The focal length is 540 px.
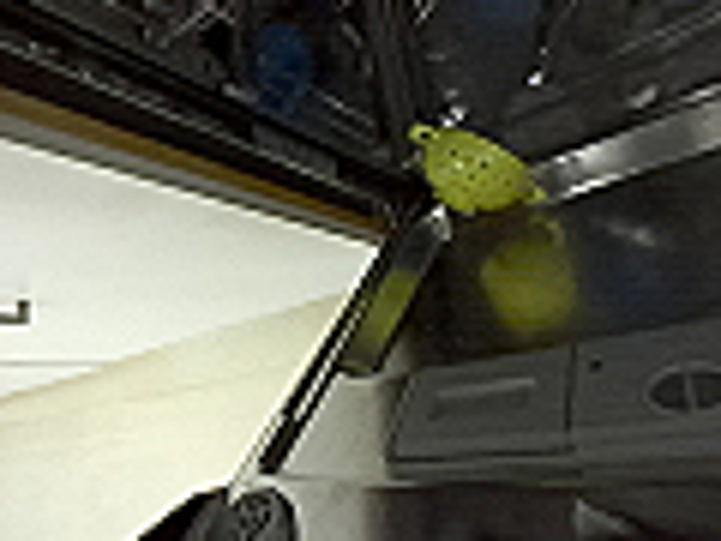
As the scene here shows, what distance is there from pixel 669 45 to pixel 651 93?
6.0cm

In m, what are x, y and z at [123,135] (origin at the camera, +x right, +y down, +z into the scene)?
(-0.196, -0.112, 0.437)

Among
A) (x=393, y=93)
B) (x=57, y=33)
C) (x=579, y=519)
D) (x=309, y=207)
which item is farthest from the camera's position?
(x=393, y=93)

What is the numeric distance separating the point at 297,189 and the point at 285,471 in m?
0.34

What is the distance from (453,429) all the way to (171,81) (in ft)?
1.24

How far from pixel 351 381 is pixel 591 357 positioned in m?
0.21

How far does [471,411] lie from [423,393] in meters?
0.04

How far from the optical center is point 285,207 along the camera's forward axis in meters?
0.60

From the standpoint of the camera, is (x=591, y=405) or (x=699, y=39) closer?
(x=591, y=405)

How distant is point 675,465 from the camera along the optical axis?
23.7cm

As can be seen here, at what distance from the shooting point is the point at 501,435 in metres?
0.29

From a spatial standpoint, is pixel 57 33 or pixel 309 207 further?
pixel 309 207

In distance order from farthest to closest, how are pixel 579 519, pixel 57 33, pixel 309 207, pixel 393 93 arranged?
pixel 393 93 → pixel 309 207 → pixel 57 33 → pixel 579 519

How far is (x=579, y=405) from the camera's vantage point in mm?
283

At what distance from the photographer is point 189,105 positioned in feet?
1.65

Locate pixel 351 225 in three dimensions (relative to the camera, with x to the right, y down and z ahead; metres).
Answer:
(-0.013, -0.058, 0.702)

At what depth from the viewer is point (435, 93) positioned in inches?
34.74

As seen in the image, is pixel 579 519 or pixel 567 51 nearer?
pixel 579 519

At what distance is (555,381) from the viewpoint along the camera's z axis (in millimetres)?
307

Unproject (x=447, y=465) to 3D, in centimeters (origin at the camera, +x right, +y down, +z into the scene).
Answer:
(4.7, 10.7, 30.1)

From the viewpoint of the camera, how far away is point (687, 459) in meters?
0.24

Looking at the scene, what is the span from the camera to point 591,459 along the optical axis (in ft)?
0.84

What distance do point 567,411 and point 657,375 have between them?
4.5cm
